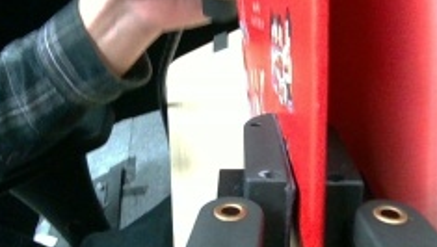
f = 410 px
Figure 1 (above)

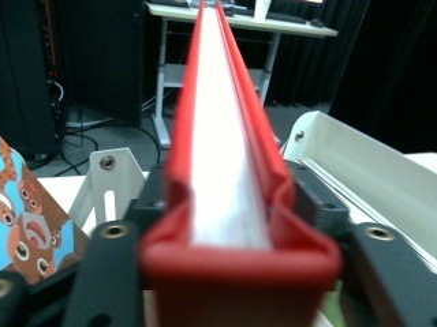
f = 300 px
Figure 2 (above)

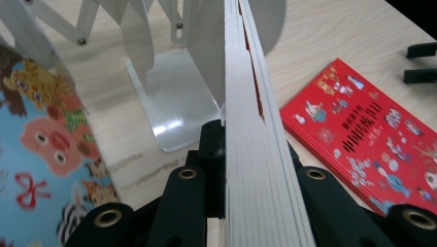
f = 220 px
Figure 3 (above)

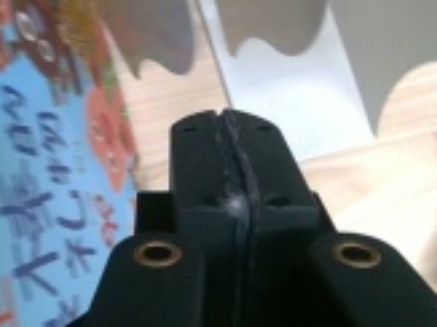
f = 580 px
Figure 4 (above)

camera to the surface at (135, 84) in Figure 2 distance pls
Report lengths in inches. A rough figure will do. 63 inches
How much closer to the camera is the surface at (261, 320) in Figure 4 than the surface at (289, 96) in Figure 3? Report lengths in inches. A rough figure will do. 9 inches
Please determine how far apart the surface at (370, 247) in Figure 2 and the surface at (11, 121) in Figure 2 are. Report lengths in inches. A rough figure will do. 60 inches
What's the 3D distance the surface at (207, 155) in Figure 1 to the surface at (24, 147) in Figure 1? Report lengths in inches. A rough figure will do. 7 inches
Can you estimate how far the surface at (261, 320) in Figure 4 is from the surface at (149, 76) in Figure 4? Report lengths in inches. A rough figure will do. 11 inches
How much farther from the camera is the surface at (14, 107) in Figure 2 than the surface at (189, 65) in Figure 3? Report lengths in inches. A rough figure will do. 36 inches
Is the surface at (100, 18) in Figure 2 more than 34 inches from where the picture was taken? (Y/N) Y
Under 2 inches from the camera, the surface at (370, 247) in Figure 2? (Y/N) N
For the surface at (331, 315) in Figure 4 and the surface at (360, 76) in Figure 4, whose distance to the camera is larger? the surface at (360, 76) in Figure 4
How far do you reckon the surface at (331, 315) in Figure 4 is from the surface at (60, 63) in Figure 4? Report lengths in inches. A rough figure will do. 8 inches
